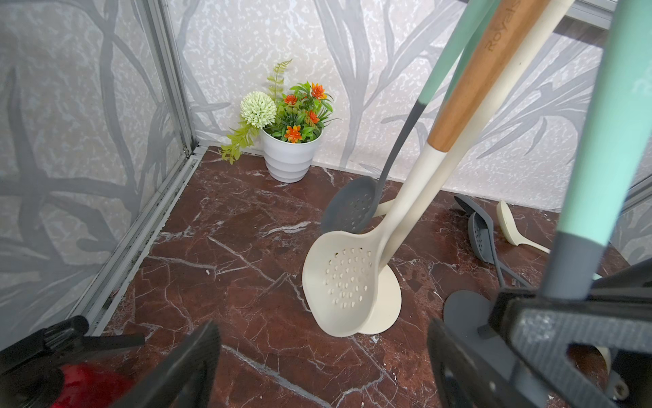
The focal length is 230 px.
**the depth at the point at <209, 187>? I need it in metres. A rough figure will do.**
0.47 m

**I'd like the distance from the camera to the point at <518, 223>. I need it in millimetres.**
607 mm

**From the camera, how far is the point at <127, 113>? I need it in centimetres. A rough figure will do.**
38 cm

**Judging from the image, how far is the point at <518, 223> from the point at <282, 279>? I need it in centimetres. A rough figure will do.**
63 cm

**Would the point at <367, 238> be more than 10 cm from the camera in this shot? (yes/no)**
yes

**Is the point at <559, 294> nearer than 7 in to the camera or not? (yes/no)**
yes

